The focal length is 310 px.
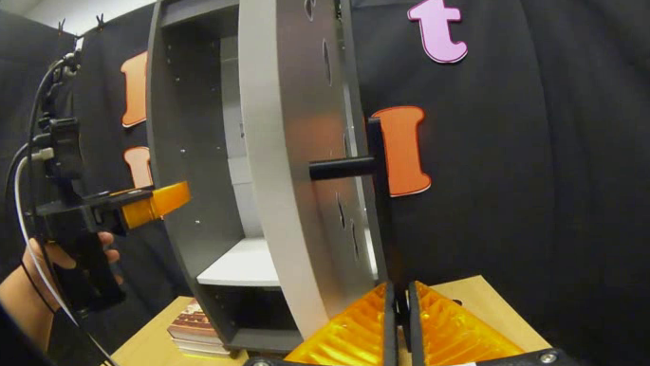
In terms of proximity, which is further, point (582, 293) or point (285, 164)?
point (582, 293)

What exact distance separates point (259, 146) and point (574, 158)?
3.117ft

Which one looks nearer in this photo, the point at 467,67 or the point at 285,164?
the point at 285,164

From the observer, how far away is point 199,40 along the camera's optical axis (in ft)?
1.802

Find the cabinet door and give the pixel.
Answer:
(277, 82)

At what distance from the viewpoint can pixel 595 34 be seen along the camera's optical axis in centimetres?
48.4

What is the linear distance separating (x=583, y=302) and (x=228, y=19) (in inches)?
52.36

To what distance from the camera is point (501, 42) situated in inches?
28.36

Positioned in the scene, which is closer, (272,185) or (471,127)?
(272,185)

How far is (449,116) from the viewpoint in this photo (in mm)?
776

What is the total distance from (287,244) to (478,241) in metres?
0.872

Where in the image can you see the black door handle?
(377, 157)

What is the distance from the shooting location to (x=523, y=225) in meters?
0.794

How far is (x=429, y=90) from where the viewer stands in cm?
77.2

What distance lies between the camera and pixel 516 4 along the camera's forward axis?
27.16 inches

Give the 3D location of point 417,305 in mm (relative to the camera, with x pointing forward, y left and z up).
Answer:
(112, -34, -58)

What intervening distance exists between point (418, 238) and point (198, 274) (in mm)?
601

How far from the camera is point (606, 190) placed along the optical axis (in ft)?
1.889

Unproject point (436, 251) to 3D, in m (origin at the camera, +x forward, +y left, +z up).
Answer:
(0.843, -0.322, -0.241)
